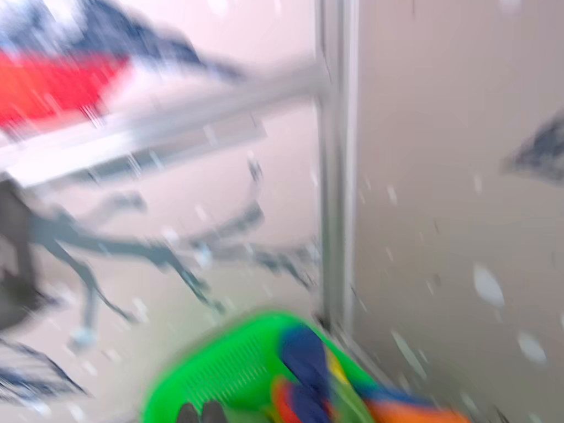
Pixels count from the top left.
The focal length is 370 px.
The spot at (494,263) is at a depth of 414mm.
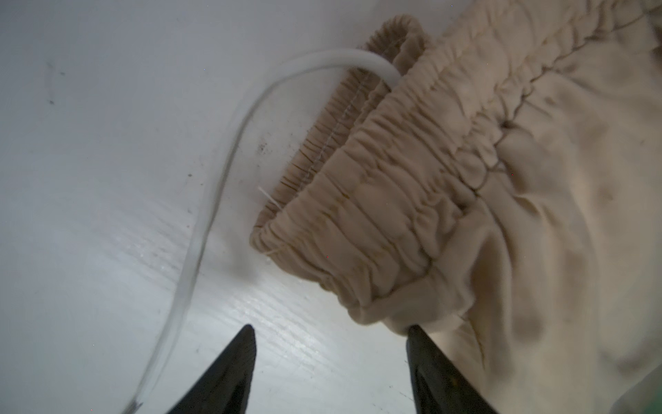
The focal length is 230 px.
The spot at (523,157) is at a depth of 88mm.
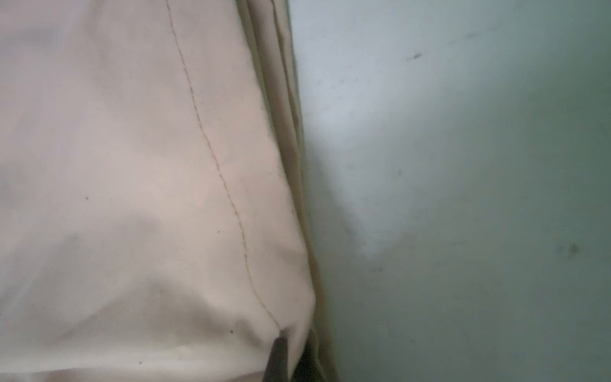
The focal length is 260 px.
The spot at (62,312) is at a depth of 113mm.
